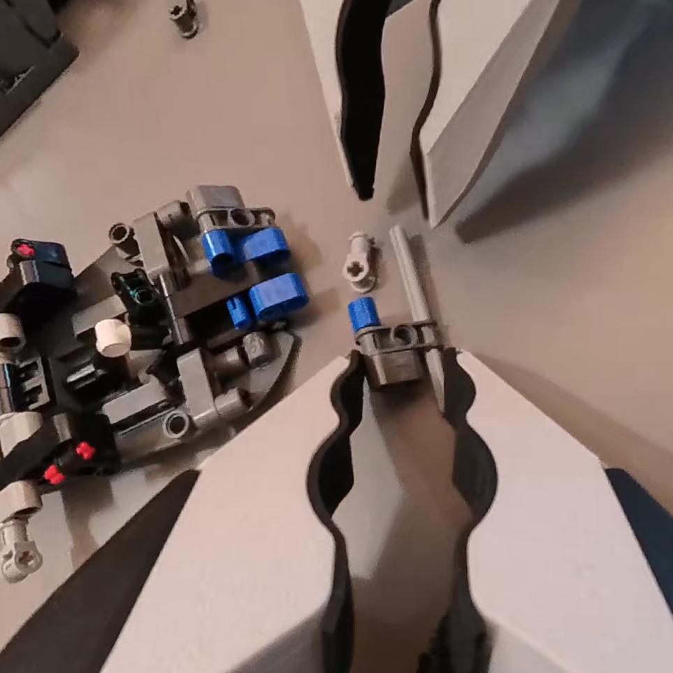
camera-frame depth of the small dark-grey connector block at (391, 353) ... 0.146m
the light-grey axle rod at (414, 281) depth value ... 0.159m
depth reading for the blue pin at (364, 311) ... 0.151m
